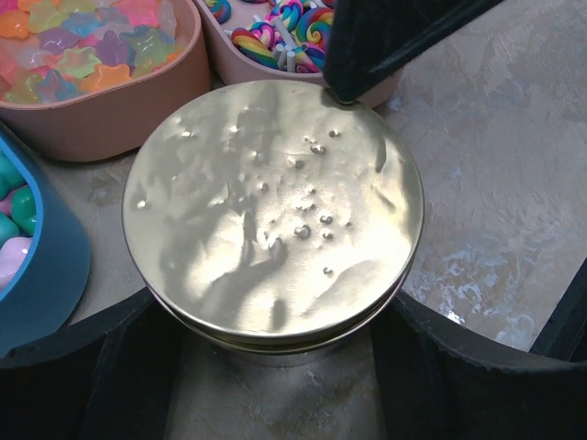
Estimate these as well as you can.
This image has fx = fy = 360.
Distance, the peach tray located at (96, 126) to the blue tray located at (43, 292)? Answer in a sentence.
The distance is about 7 centimeters.
For the round gold lid located at (273, 201), is its width over 10 centimeters? True or false?
False.
